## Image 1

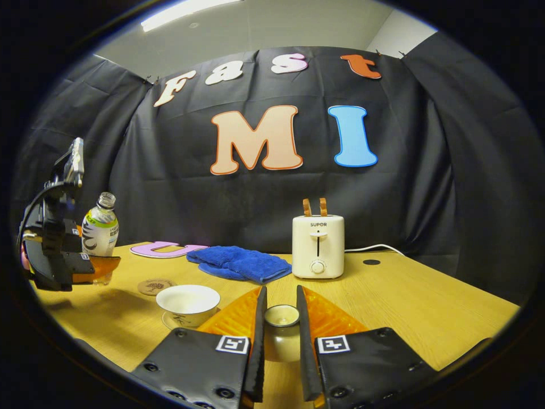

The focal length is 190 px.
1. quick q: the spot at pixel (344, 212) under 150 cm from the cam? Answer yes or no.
yes
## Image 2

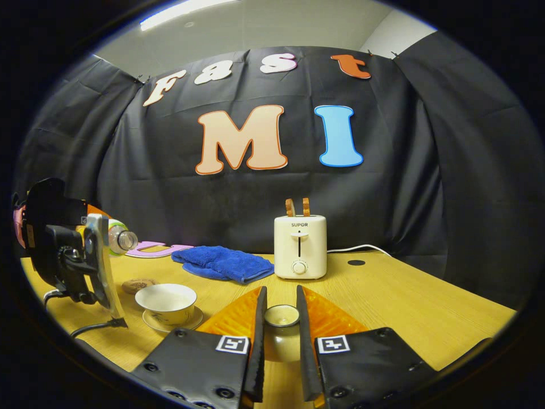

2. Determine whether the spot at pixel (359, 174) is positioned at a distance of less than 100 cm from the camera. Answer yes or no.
yes
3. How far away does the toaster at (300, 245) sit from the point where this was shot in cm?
41.8
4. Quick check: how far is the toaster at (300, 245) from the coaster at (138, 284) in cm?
41.4
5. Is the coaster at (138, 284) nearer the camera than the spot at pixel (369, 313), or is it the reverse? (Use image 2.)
spot at pixel (369, 313)
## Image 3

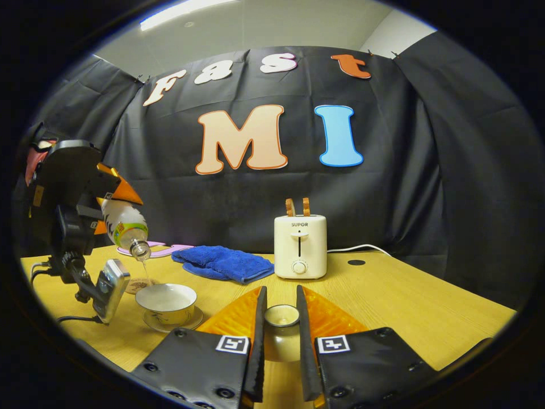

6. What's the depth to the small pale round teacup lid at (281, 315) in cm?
11.0
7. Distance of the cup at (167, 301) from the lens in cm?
20.4
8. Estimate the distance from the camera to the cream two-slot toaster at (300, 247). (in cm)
41.7
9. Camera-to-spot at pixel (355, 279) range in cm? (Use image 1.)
39.1
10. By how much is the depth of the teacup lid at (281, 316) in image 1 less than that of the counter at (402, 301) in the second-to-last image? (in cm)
12.2
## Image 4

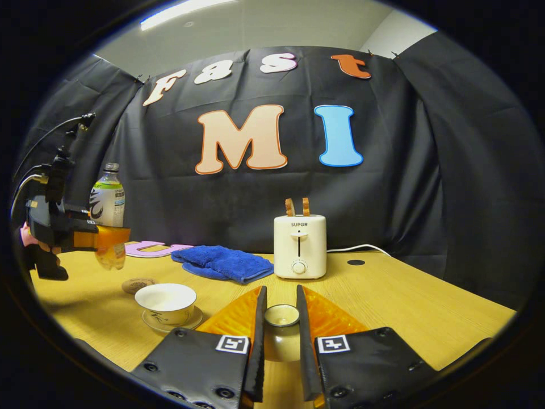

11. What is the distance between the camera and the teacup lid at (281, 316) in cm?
10.8
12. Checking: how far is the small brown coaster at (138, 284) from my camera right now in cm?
30.4
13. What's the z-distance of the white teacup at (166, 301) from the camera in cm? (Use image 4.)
20.7
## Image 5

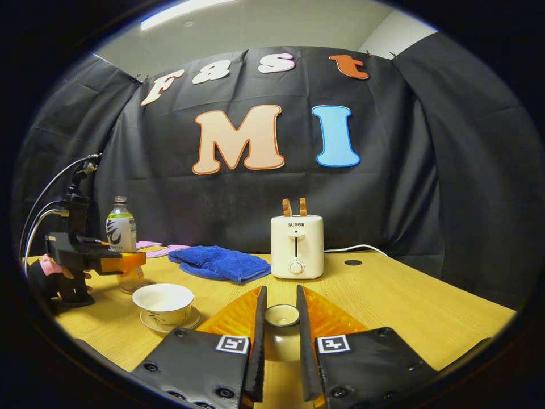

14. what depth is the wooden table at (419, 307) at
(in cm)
19.2
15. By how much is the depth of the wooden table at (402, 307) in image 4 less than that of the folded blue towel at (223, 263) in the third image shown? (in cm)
25.5
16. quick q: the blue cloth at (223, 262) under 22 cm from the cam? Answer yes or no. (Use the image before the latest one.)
no
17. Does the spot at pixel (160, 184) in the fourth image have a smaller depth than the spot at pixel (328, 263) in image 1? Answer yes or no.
no
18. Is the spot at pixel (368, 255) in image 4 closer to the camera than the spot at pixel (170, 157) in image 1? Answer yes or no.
yes
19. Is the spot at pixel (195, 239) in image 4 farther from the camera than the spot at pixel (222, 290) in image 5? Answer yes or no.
yes
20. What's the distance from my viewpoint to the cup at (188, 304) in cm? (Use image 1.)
21.2
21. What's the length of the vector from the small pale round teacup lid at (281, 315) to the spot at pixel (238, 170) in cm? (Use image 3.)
69.5
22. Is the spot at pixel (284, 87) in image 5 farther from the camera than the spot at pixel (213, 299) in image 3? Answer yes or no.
yes
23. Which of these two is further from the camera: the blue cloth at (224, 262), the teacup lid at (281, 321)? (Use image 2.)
blue cloth
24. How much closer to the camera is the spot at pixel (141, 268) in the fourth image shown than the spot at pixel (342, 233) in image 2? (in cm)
24.2
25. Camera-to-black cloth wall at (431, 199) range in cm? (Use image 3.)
56.8
